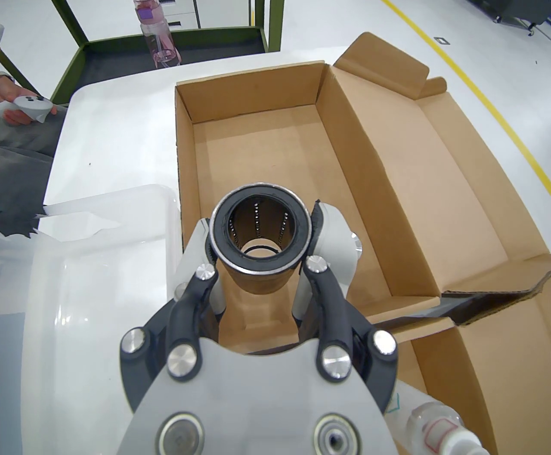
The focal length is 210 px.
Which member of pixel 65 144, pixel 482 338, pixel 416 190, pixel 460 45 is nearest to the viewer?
pixel 482 338

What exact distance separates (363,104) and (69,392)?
0.477m

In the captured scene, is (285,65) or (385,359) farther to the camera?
(285,65)

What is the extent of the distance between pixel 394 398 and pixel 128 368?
0.577 ft

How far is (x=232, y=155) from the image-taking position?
29.8cm

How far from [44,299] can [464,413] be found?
45.2 cm

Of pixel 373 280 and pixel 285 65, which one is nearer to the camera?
pixel 373 280

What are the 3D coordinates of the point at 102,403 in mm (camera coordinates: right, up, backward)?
(-172, -191, -194)

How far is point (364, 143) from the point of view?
9.12 inches

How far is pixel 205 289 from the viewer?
0.082m

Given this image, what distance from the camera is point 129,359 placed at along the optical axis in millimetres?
63

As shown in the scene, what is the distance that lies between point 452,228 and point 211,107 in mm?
348

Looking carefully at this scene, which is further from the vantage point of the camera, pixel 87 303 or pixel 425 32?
pixel 425 32

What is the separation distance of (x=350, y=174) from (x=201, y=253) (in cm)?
23.3

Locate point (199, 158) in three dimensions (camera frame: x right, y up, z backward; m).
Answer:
(-0.100, 0.088, -0.297)

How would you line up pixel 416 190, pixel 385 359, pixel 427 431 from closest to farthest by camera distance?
pixel 385 359
pixel 427 431
pixel 416 190

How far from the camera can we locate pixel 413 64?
0.298 m

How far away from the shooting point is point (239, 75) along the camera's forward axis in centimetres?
27.0

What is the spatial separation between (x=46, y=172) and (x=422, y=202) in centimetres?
63.7

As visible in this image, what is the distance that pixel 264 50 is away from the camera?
0.638 m

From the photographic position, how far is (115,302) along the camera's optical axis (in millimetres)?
231

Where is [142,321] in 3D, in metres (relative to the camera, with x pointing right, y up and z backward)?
(-0.140, -0.113, -0.223)

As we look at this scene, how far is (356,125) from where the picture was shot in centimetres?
24.2
